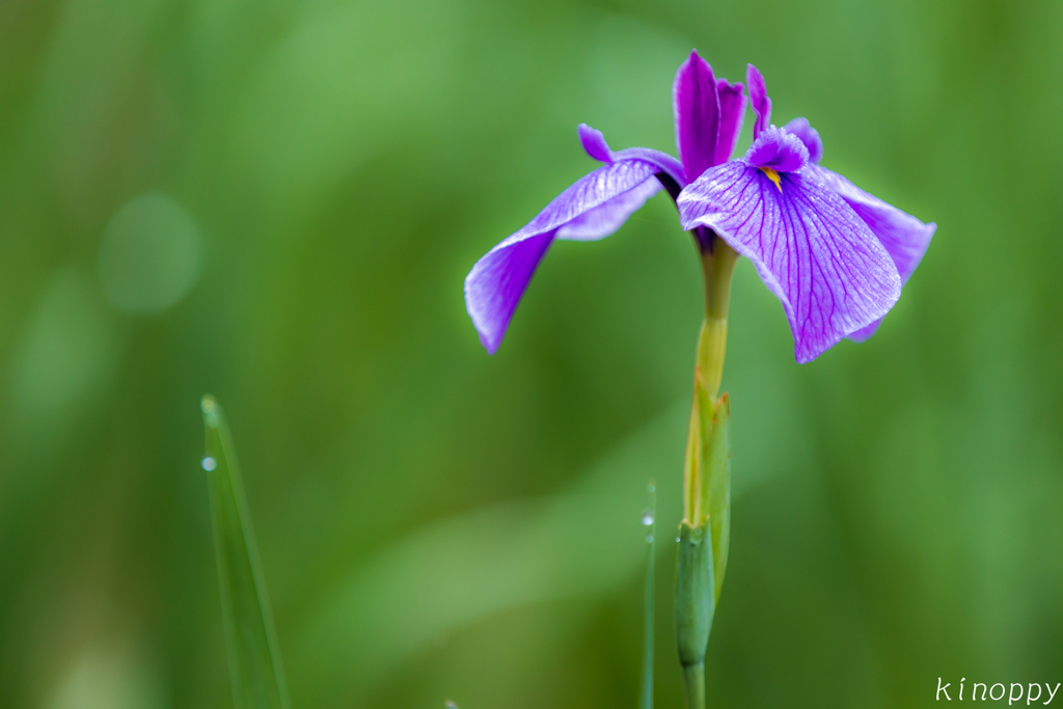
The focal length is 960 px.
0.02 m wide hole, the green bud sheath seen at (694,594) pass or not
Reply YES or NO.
YES.

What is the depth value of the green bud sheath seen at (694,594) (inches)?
8.1 in from the camera.

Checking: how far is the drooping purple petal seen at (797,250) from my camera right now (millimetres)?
The depth is 202 mm.

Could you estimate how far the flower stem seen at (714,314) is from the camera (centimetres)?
Approximately 22.4 cm.

